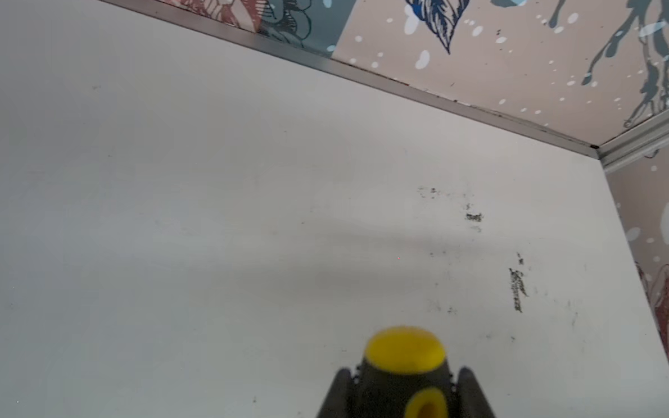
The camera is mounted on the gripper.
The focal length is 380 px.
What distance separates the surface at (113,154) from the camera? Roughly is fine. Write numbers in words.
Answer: thirty-two centimetres
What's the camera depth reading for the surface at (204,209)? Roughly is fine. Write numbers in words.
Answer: thirty-three centimetres
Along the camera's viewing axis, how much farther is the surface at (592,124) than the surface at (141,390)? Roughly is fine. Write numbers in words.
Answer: thirty-one centimetres
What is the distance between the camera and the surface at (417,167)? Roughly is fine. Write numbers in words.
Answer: forty-three centimetres
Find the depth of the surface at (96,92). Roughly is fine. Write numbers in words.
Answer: thirty-three centimetres
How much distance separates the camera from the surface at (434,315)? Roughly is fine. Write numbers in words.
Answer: thirty-seven centimetres
